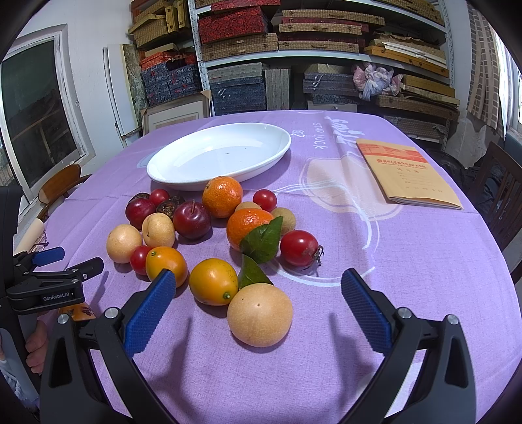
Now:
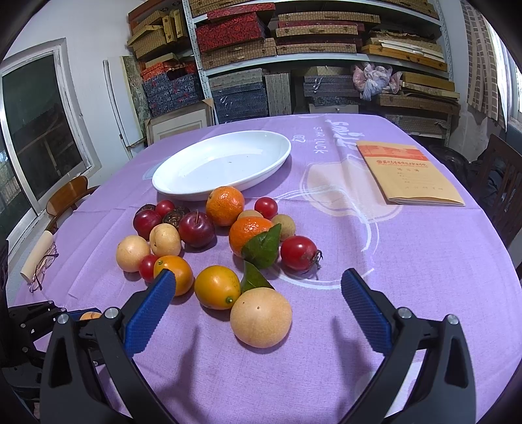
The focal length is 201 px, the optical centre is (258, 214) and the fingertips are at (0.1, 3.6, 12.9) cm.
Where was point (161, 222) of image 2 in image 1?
[155, 211]
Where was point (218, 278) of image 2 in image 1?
[215, 272]
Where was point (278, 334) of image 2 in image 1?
[279, 333]
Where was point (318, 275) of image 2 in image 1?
[319, 271]
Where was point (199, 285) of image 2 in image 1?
[195, 279]
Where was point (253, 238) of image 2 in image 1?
[253, 231]
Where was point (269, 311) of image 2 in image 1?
[270, 308]
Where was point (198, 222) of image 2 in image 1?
[194, 213]
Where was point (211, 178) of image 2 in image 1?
[207, 168]
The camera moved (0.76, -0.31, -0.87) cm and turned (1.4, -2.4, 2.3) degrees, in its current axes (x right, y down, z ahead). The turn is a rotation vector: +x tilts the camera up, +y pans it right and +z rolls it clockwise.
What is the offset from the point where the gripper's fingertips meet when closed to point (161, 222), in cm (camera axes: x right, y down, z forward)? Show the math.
In image 1: (155, 211)
Lens distortion: small
Without the rotation = (155, 211) rotated by (-1.4, 2.4, -2.3) degrees = (165, 220)
Shift in x = 165 − 161 = 4 px, too small to triangulate
Estimated depth ≈ 24.5 cm
Right of the camera ≈ -12.8 cm
Down from the camera ≈ 1.1 cm
From the fingertips = (right, down, depth) − fingertips = (-12.8, 1.1, 24.5) − (0.1, 3.6, 12.9) = (-12.9, -2.5, 11.6) cm
Between the fingers? no
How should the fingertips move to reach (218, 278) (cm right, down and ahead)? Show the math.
In image 1: (215, 272)
Lens distortion: small
Without the rotation = (215, 272) rotated by (-1.4, 2.4, -2.3) degrees = (226, 278)
Shift in x = 226 − 218 = 8 px, too small to triangulate
Estimated depth ≈ 14.5 cm
Right of the camera ≈ -3.0 cm
Down from the camera ≈ 4.9 cm
From the fingertips = (right, down, depth) − fingertips = (-3.0, 4.9, 14.5) − (0.1, 3.6, 12.9) = (-3.1, 1.3, 1.6) cm
Between the fingers? maybe
